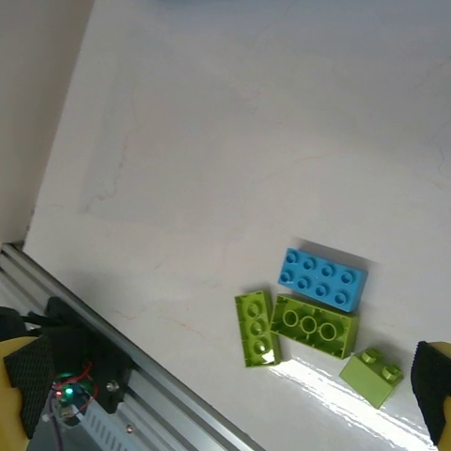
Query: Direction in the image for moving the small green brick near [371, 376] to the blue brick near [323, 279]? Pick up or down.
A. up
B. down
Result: A
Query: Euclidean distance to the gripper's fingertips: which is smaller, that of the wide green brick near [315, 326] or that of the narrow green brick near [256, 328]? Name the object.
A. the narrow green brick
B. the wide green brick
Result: B
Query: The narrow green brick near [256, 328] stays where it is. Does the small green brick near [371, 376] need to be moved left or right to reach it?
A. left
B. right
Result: A
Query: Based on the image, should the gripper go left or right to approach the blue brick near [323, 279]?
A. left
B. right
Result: B
